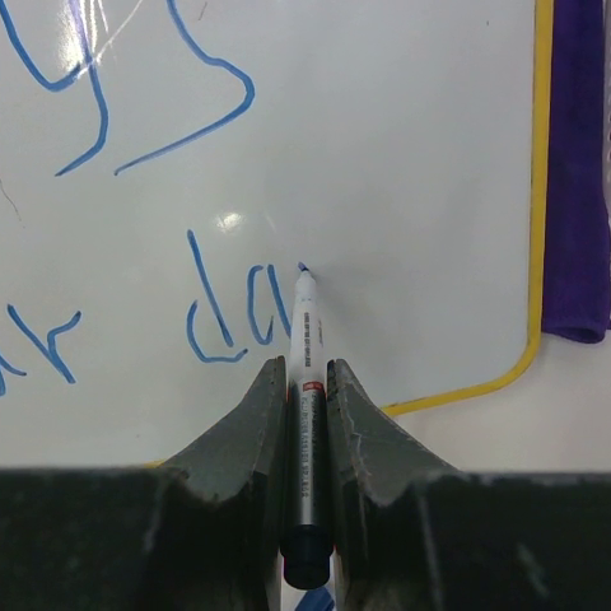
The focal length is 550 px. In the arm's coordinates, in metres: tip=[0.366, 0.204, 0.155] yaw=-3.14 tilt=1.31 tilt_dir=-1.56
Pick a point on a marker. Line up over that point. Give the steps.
Marker: pixel (306, 363)
Spot straight below the gripper: (308, 369)
Offset right in the image ≈ -0.001 m
Offset up in the image ≈ -0.002 m
Image right, in the arm's axes = (cos(yaw), sin(yaw)) = (cos(-3.14), sin(-3.14)) = (-1.000, -0.002)
Image up, in the arm's axes = (-sin(yaw), cos(yaw)) = (0.002, -1.000)
Move = offset right · image right + offset up · image up = -0.001 · (-1.000, -0.002) + (-0.002) · (0.002, -1.000) = (0.001, 0.002) m
Target = tip + move = (0.366, 0.204) + (0.001, 0.002) = (0.367, 0.206) m
Distance to move = √(0.001² + 0.002²) = 0.002 m
Lined up already (within 0.02 m)? 0.002 < 0.02, so yes
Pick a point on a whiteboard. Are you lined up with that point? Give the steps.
Whiteboard: pixel (390, 141)
Spot straight below the gripper: (308, 369)
Offset right in the image ≈ 0.029 m
Offset up in the image ≈ 0.094 m
Image right, in the arm's axes = (cos(yaw), sin(yaw)) = (cos(-3.14), sin(-3.14)) = (-1.000, -0.002)
Image up, in the arm's axes = (-sin(yaw), cos(yaw)) = (0.002, -1.000)
Move = offset right · image right + offset up · image up = 0.029 · (-1.000, -0.002) + 0.094 · (0.002, -1.000) = (-0.029, -0.094) m
Target = tip + move = (0.366, 0.204) + (-0.029, -0.094) = (0.337, 0.110) m
Distance to move = √((-0.029)² + (-0.094)²) = 0.098 m
Lined up (within 0.02 m)? 0.098 ≥ 0.02, so no
